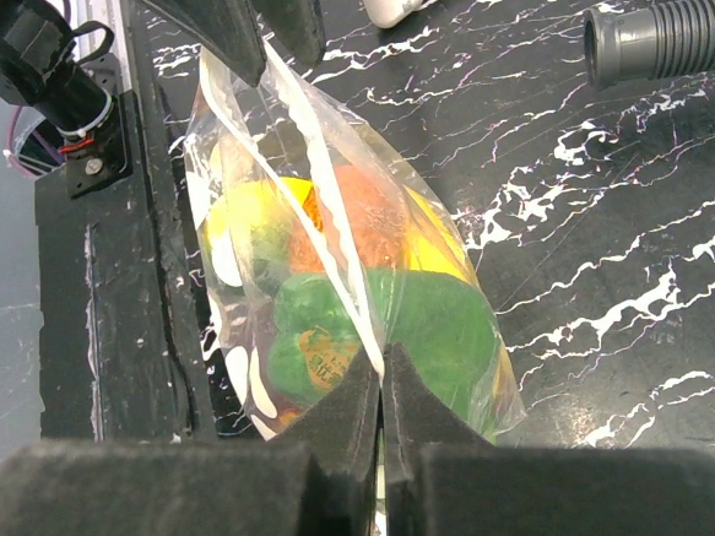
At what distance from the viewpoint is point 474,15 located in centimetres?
48.8

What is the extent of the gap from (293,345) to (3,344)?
0.455 m

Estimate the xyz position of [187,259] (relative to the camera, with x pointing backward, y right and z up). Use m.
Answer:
(-0.471, -0.147, 0.007)

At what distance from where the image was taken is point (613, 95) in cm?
40.2

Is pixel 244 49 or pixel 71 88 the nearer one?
pixel 244 49

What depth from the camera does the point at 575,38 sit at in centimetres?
43.9

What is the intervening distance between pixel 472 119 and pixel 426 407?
0.380m

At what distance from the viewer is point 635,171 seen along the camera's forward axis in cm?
36.8

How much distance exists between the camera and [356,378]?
0.368ft

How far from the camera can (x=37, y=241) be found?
0.543 metres

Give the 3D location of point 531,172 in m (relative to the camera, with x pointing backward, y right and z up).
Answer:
(-0.395, 0.131, 0.072)

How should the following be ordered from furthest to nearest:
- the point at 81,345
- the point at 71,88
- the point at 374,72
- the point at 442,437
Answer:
the point at 71,88 → the point at 374,72 → the point at 81,345 → the point at 442,437

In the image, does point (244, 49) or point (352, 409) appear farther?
point (244, 49)

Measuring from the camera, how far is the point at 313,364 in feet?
0.494

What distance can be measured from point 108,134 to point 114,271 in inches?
6.71

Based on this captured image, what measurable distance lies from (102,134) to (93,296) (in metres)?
0.190

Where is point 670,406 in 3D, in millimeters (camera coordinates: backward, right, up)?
(-296, 182, -81)

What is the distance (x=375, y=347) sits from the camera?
0.401 feet

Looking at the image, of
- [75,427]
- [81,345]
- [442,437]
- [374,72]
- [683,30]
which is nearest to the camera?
[442,437]

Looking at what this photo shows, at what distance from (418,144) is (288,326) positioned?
1.037 ft

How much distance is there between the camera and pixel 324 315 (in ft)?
0.495

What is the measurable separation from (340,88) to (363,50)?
0.160 ft

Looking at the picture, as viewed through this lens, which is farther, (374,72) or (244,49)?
(374,72)
